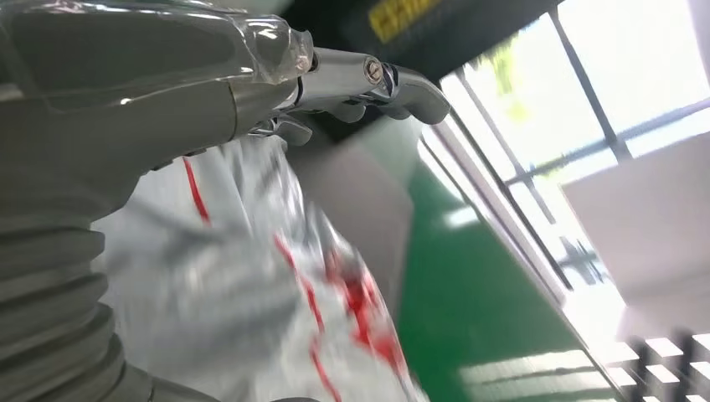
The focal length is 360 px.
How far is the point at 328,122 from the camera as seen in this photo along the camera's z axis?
391mm
